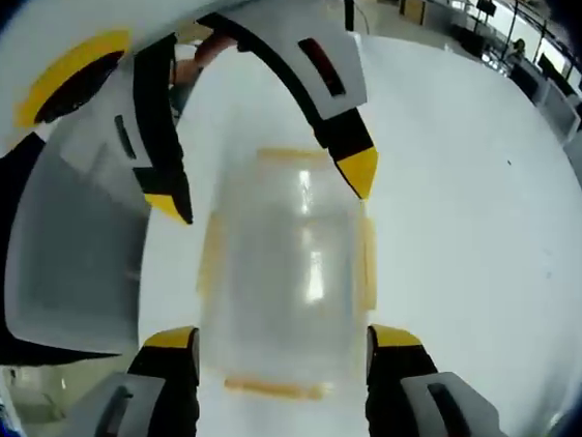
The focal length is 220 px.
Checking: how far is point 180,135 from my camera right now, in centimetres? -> 31.3 centimetres
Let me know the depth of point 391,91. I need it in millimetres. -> 313 millimetres
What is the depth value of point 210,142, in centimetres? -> 29.3 centimetres
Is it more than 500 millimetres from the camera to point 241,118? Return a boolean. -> false
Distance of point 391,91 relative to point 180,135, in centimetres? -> 37.2 centimetres
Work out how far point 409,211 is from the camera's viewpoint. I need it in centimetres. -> 22.1 centimetres
